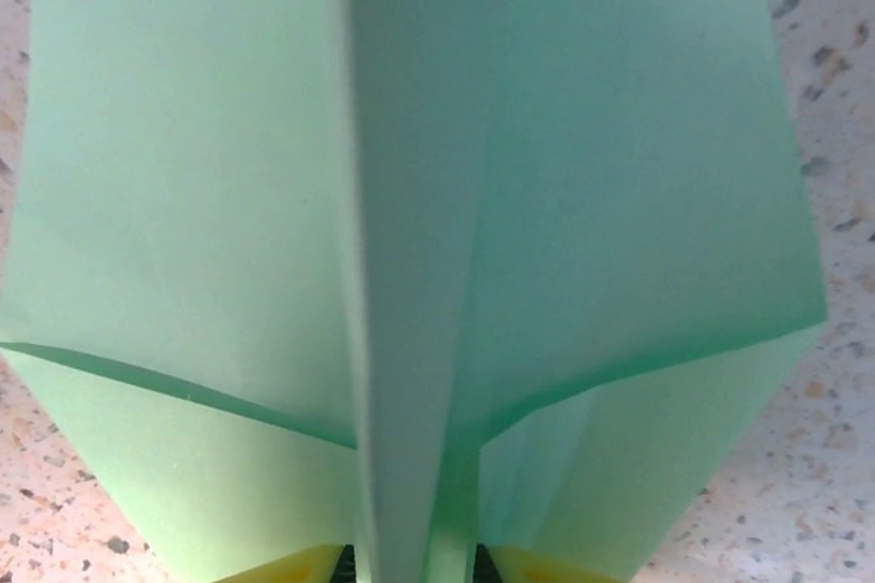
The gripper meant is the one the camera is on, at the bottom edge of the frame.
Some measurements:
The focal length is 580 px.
Distance from the claw tips to the pale mint-green paper plane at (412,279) is estimated at 4.7 cm.
